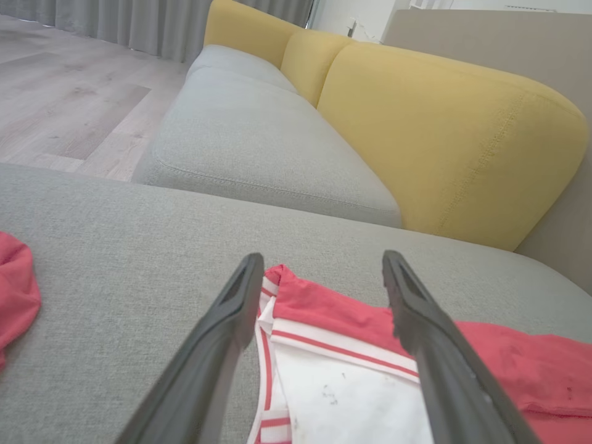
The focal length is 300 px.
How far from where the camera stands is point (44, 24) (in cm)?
286.1

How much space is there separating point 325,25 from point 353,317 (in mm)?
3068

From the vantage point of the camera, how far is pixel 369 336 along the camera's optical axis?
224 mm

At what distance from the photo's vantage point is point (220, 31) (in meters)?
2.471

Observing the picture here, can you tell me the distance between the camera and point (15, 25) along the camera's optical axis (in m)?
2.520

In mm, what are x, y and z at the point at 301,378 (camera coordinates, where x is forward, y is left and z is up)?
(196, -4, -105)

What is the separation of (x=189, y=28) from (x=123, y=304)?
3.644 m

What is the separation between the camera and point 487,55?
986mm

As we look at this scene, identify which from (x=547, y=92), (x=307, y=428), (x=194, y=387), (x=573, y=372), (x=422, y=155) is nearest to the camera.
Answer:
(x=194, y=387)

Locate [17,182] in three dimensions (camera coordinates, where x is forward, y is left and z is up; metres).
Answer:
(0.327, 0.289, 0.041)

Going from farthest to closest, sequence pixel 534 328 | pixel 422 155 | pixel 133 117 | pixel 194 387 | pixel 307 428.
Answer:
pixel 133 117
pixel 422 155
pixel 534 328
pixel 307 428
pixel 194 387

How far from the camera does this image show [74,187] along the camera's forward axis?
1.140ft

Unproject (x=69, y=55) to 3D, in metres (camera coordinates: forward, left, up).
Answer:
(2.217, 1.586, 1.166)

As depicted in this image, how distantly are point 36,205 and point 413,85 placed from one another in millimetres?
859

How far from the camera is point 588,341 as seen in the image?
355 millimetres

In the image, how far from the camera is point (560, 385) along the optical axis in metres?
0.240

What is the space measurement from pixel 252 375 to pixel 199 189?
1.308 feet

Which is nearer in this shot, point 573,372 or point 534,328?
point 573,372

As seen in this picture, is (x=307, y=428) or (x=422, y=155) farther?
(x=422, y=155)

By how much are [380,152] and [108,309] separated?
0.851m

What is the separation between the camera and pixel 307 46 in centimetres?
186.0

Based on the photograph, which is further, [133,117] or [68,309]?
[133,117]

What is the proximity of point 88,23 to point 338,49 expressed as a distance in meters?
2.758
